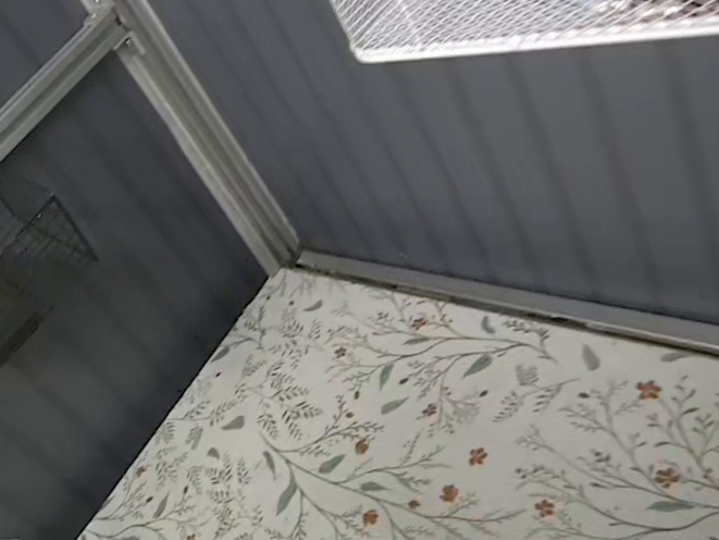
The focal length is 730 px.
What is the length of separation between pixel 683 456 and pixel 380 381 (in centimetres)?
28.7

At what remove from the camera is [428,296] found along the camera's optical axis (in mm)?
829

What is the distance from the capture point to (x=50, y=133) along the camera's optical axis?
0.762 metres

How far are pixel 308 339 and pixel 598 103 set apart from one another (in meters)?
0.420

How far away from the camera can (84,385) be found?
2.745 ft

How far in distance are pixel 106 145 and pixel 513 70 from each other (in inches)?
18.40

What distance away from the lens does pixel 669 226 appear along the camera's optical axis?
63.0 centimetres

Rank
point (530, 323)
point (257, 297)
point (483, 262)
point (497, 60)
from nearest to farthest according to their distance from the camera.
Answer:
point (497, 60)
point (530, 323)
point (483, 262)
point (257, 297)

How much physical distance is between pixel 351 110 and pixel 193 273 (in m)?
0.323

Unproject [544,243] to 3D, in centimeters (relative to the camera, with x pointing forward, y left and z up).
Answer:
(73.4, -16.7, 2.4)

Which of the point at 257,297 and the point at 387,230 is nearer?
the point at 387,230

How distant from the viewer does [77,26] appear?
2.548ft

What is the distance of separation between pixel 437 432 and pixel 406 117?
27.8 centimetres

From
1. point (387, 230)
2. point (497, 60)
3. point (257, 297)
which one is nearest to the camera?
point (497, 60)

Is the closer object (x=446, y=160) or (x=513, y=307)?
(x=446, y=160)

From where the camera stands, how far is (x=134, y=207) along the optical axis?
856 millimetres

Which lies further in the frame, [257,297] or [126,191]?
[257,297]

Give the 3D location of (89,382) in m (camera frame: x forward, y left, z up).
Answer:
(0.840, 0.328, -0.127)

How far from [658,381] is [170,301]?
1.826 feet

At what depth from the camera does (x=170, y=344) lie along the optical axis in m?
0.922

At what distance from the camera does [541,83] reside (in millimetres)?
591

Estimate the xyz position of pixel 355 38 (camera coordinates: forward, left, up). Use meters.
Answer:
(0.463, 0.007, 0.135)

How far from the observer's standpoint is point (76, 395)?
2.721 feet
